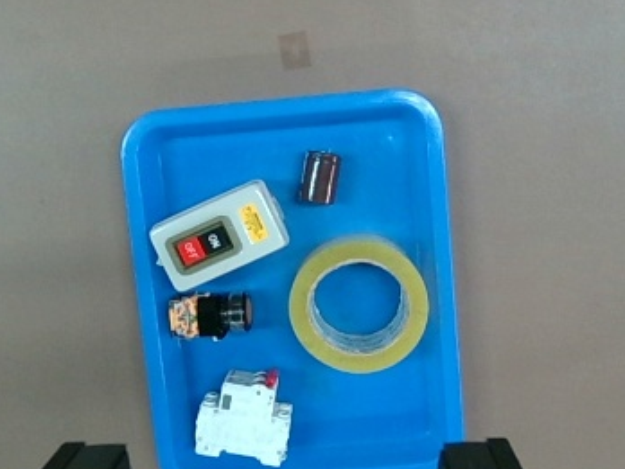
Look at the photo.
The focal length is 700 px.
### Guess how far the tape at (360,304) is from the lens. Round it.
roughly 61 cm

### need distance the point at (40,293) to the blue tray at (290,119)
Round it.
roughly 27 cm

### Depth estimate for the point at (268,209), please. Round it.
roughly 55 cm

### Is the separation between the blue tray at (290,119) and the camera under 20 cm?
no

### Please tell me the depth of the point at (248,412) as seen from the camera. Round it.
roughly 59 cm

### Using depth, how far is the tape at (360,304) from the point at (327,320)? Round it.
roughly 3 cm

